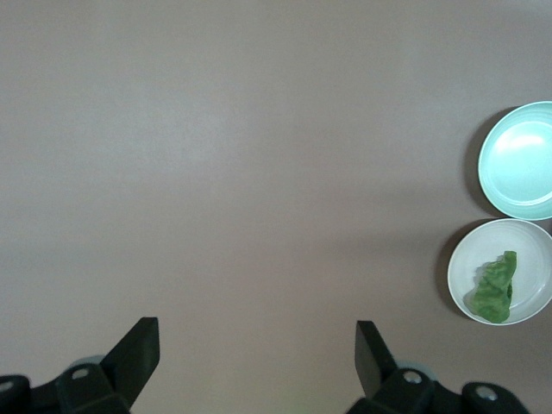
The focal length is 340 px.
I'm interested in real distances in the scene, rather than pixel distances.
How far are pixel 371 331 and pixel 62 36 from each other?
2.277 ft

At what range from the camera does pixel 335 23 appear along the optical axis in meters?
0.56

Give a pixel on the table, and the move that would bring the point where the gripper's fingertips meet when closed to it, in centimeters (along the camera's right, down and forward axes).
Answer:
[258,346], offset (-2.9, 20.1, 48.3)

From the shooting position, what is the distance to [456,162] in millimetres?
586

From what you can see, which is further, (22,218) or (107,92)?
(22,218)

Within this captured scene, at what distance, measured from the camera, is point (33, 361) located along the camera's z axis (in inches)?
26.21

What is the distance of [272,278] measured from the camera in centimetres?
62.7

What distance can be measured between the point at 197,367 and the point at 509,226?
639 millimetres

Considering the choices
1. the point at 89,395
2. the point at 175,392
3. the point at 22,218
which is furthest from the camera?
the point at 175,392

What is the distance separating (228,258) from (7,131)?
0.46 metres

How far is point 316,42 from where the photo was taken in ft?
1.85

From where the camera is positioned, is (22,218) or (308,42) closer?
(308,42)

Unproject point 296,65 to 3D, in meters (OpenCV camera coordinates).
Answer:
(0.030, -0.248, 0.570)

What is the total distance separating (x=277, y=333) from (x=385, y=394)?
0.57 m

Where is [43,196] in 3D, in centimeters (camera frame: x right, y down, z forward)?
(-43.7, -2.7, 61.5)

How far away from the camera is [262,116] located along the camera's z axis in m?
0.58

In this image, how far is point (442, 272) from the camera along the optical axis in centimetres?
61.6

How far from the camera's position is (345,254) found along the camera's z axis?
616 millimetres
